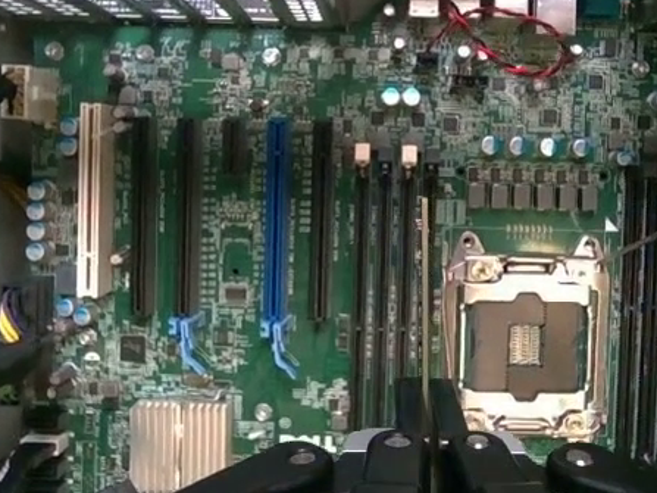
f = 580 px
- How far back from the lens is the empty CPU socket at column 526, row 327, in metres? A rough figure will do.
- Around 0.27m.
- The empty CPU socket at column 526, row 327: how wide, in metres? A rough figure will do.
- My estimate is 0.07m.
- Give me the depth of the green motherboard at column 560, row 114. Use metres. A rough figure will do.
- Close to 0.27m.
